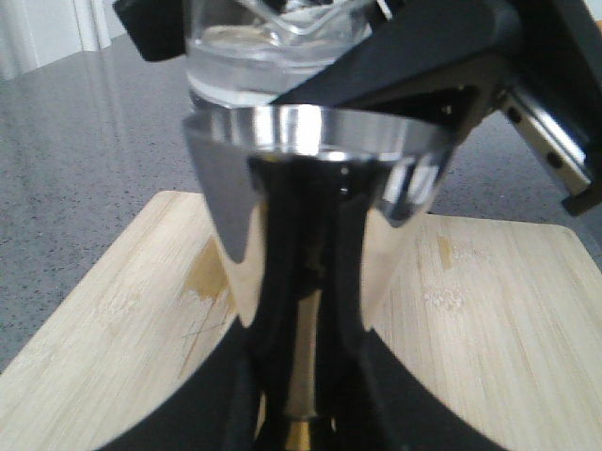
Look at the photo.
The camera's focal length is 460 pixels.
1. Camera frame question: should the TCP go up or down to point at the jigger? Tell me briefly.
Up from the camera's view.
